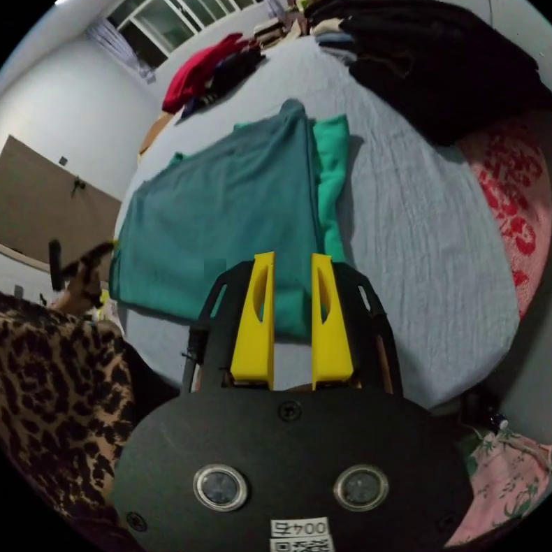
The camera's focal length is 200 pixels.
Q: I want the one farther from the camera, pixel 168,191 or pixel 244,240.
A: pixel 168,191
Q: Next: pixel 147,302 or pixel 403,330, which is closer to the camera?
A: pixel 403,330
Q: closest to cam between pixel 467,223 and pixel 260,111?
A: pixel 467,223
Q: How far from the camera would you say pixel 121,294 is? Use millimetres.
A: 405
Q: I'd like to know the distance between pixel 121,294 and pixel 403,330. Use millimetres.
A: 564
